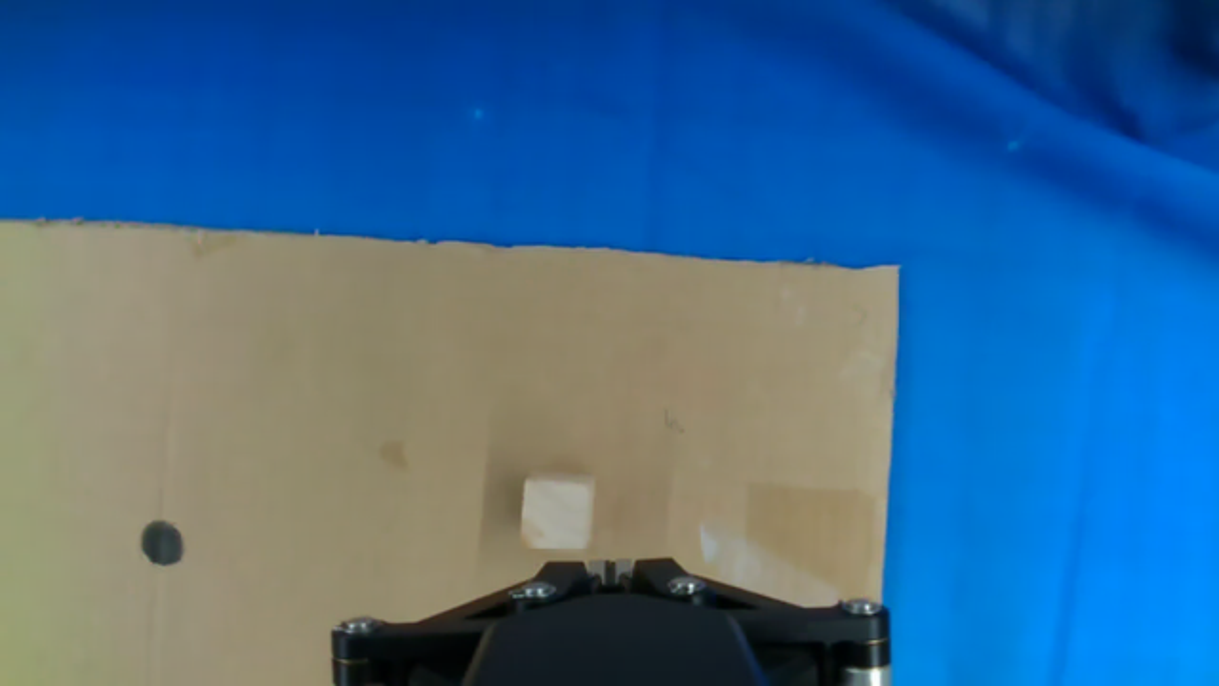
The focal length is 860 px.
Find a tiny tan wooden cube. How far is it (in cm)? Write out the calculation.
Pixel: (557, 511)
Edges: (558, 475), (558, 549)
Size in pixels = 549 - 475 = 74 px
True size ~ 3.3 cm
Depth = focal length * true size / size in pixels = 860 * 3.3 / 74 = 38.4 cm
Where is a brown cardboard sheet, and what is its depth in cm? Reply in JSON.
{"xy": [301, 393], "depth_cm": 42.8}
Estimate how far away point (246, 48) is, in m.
0.437
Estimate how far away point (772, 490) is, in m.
0.418
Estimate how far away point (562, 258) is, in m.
0.425
